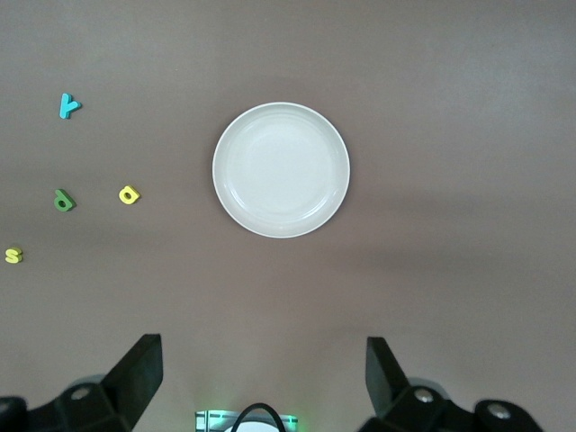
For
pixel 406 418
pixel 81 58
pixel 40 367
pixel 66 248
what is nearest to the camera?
pixel 406 418

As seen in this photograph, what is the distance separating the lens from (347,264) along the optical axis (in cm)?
57.4

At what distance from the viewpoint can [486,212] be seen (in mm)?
550

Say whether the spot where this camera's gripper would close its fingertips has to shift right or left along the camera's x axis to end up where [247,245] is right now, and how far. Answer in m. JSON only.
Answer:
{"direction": "left", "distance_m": 0.059}

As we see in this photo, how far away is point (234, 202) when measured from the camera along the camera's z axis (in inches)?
20.78

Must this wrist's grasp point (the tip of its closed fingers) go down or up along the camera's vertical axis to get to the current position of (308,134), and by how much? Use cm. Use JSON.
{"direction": "up", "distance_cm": 18.0}

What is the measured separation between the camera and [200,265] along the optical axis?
57.4 cm

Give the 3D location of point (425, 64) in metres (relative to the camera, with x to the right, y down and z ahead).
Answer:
(0.190, -0.215, 0.486)

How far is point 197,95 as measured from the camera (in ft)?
1.623

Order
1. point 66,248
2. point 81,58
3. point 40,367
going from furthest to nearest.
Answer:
point 40,367 → point 66,248 → point 81,58

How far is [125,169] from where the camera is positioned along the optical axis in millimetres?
525

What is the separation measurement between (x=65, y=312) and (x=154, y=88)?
1.358 feet

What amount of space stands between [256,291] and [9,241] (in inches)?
15.98

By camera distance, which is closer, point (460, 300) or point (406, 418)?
point (406, 418)

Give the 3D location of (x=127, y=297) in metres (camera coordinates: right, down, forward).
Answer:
(-0.278, 0.137, 0.591)

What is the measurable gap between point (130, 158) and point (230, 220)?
175mm

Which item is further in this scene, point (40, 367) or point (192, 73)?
point (40, 367)

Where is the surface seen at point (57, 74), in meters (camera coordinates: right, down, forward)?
(-0.327, -0.201, 0.483)

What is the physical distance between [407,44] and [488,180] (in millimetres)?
239

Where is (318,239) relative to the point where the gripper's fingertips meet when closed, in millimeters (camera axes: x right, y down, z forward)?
(56, -24, 397)

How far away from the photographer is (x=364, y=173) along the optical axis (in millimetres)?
530

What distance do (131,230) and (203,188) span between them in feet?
0.454

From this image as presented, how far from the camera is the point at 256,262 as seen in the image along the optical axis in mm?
572

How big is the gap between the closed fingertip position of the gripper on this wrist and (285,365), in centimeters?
51.7

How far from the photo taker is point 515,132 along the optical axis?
515mm

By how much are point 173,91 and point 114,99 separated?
0.086m

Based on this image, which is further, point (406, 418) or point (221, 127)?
point (221, 127)
